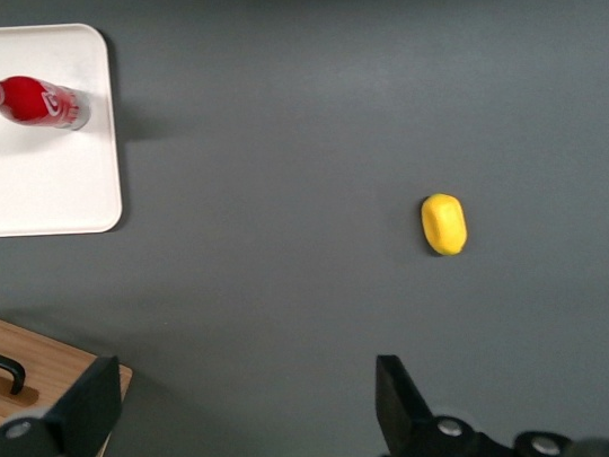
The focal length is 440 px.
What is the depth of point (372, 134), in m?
0.576
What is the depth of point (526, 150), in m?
0.580
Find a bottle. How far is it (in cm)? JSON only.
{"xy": [33, 102], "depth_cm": 44.5}
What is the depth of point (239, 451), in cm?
64.4
